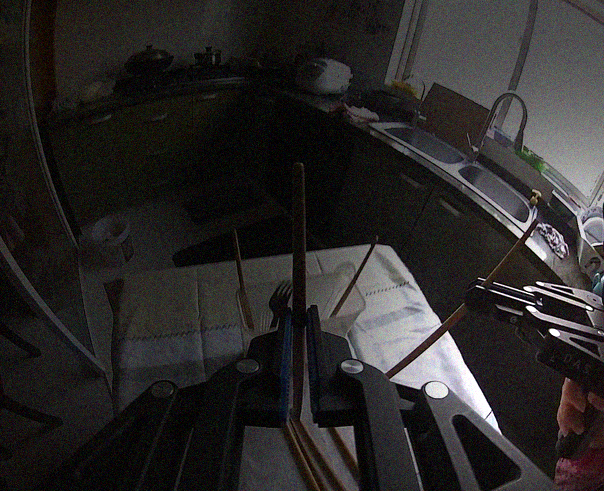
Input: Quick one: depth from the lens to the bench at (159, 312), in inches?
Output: 16.3 inches
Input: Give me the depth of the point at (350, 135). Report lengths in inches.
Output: 42.8 inches
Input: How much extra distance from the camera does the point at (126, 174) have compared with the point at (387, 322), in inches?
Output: 34.2 inches
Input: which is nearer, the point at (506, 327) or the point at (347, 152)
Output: The point at (506, 327)
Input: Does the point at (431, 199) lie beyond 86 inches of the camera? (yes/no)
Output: No
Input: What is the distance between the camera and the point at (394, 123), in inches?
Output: 47.6 inches
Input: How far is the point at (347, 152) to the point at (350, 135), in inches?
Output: 3.3 inches
